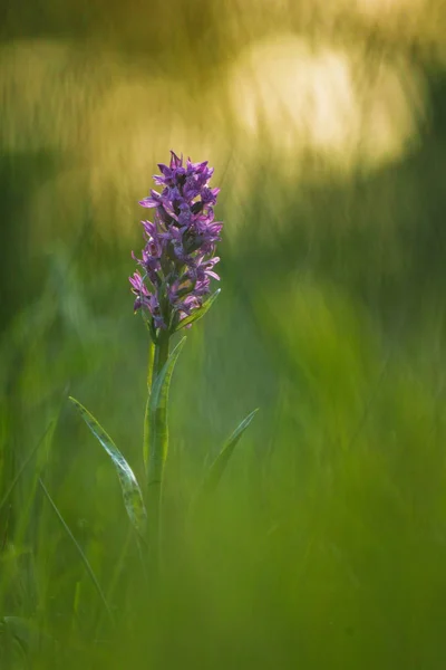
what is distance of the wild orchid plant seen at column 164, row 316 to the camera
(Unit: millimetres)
Close to 566 millimetres.
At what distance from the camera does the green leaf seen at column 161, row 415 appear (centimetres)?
I'd estimate 54.9 centimetres.
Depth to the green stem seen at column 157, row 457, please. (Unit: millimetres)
The camera is 549 millimetres from the green stem seen at column 157, row 457.
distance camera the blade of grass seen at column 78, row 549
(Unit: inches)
18.8 inches, roughly.
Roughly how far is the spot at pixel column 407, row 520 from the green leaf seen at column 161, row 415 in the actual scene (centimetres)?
24.7 centimetres
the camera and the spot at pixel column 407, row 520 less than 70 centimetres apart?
Yes
